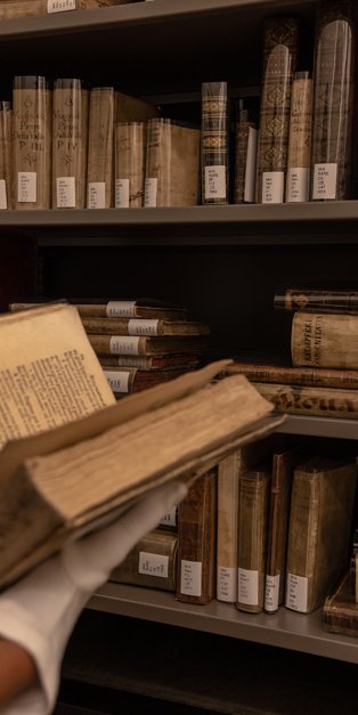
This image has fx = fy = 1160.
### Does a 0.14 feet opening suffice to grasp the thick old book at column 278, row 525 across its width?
Yes.

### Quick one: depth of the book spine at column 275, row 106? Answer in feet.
4.9 feet.

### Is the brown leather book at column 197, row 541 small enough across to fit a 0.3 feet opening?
Yes.

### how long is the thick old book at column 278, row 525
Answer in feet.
0.7 feet.

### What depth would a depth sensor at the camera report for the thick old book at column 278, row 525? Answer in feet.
5.1 feet.

